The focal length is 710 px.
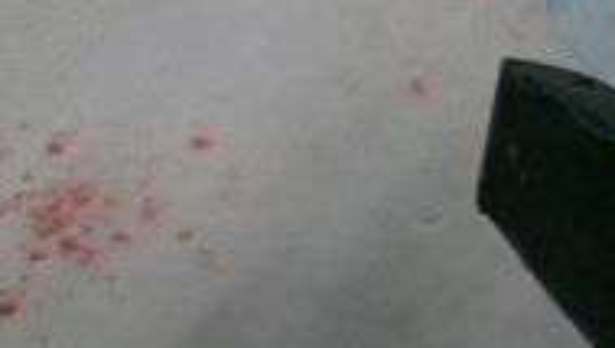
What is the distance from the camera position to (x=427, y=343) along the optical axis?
12.4cm

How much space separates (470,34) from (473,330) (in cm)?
6.4

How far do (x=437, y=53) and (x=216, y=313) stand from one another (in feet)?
0.233

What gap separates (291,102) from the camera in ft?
0.493

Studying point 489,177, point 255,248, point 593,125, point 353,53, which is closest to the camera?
point 593,125

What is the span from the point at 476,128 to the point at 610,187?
0.059 metres

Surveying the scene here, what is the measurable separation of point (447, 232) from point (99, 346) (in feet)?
0.219

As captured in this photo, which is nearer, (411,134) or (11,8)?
(411,134)

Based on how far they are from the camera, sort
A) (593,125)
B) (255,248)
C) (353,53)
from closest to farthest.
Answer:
(593,125), (255,248), (353,53)

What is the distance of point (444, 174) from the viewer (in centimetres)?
13.9

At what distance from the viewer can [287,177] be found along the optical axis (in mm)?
142

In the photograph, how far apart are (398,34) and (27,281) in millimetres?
93

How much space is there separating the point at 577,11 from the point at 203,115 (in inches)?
3.17

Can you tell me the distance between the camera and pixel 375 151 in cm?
14.3

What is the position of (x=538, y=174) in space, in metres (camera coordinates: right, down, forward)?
(0.029, 0.000, 0.098)

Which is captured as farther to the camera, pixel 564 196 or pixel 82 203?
pixel 82 203

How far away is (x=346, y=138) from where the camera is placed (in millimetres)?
145

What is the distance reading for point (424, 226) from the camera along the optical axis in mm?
134

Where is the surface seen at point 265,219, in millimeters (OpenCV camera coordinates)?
(-9, 9, 137)

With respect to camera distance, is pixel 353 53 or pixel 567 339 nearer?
pixel 567 339

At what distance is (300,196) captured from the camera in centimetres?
13.9

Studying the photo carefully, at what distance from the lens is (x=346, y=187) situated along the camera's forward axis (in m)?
0.140

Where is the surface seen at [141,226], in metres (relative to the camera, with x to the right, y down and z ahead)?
(-0.033, 0.010, 0.139)
